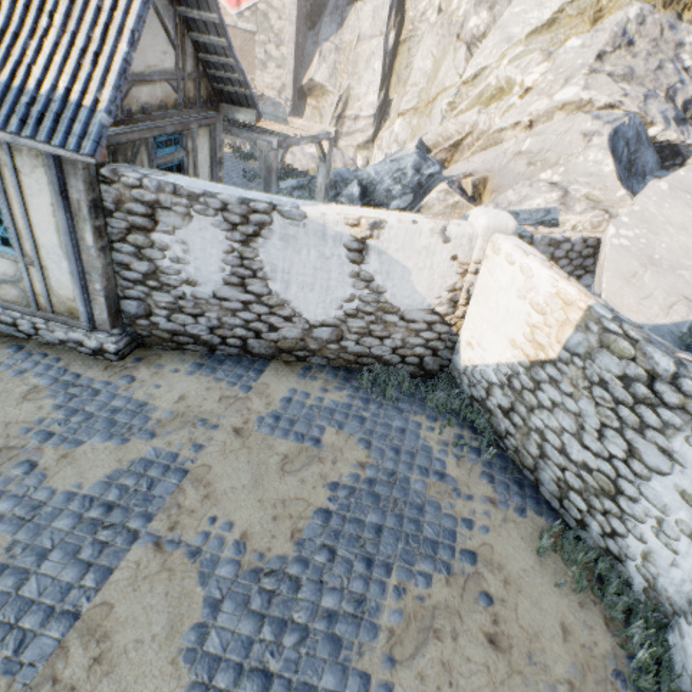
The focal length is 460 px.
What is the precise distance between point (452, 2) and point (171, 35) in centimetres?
2750

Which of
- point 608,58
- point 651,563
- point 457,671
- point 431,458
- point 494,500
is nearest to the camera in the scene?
point 457,671

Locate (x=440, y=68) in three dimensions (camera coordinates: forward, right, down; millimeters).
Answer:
(26609, 5528, -15897)

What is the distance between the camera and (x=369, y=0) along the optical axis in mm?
33411

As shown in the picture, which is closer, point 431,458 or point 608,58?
point 431,458

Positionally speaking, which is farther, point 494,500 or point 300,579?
point 494,500

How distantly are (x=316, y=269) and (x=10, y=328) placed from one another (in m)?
5.32

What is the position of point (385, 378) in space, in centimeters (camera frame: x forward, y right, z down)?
(859, 78, 63)

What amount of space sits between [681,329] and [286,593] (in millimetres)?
6310

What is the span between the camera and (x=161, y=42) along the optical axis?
8069 mm

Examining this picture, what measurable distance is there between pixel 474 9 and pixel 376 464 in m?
28.7

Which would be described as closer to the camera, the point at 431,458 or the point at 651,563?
the point at 651,563

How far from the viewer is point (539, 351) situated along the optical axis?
6618 mm

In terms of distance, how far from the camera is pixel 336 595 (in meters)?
5.21

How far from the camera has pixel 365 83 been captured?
110 feet

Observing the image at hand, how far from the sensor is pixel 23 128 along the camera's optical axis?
20.5ft

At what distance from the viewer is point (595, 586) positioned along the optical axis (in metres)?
5.39

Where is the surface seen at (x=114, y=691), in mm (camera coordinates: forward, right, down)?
(4311, -2091, 3162)

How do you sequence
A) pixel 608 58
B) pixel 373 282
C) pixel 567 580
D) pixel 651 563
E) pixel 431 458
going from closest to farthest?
pixel 651 563
pixel 567 580
pixel 431 458
pixel 373 282
pixel 608 58

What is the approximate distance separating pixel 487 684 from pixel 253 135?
10.7 m

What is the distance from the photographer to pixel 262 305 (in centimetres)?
822

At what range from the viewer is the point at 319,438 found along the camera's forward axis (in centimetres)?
726

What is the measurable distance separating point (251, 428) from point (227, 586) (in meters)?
2.52
